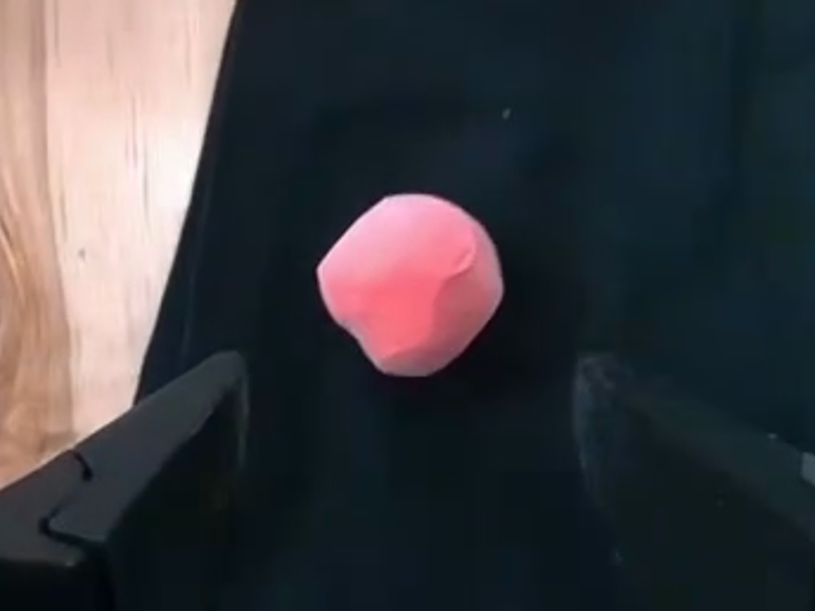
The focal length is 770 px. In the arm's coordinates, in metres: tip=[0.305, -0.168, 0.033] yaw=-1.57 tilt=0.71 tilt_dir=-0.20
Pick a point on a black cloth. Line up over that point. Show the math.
Black cloth: at (543, 88)
Going straight down, the gripper lands at: (372, 431)
Gap right in the picture ~ 0.040 m
Gap up in the picture ~ 0.077 m
Picture right, in the arm's axes = (cos(yaw), sin(yaw)) = (cos(-1.57), sin(-1.57)) = (0.001, -1.000)
Picture up, in the arm's axes = (-sin(yaw), cos(yaw)) = (1.000, 0.001)
Move = gap right * picture right + gap up * picture up = 0.040 * (0.001, -1.000) + 0.077 * (1.000, 0.001) = (0.077, -0.040) m
Goal = tip + move = (0.305, -0.168) + (0.077, -0.040) = (0.382, -0.208) m
Distance to move = sqrt(0.077**2 + (-0.040)**2) = 0.087 m
Already lined up (within 0.02 m)? 0.087 >= 0.02, so no
